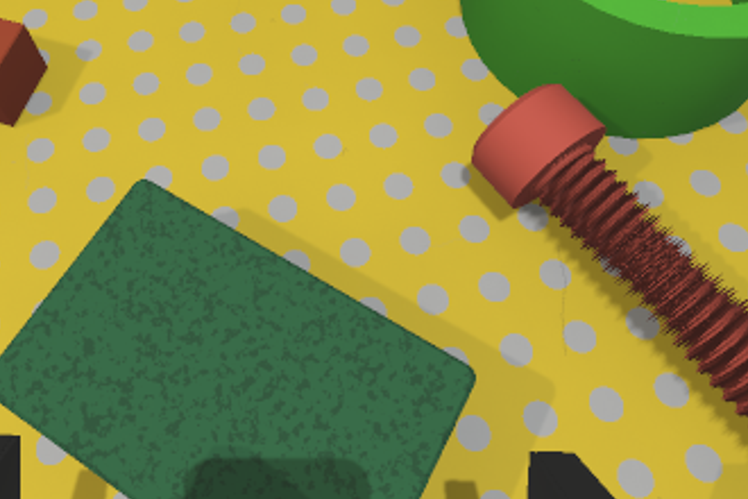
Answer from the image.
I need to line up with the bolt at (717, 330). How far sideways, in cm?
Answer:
Right by 9.8 cm
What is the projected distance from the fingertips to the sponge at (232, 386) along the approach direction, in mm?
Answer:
42 mm
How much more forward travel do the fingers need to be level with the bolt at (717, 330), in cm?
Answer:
5.5 cm
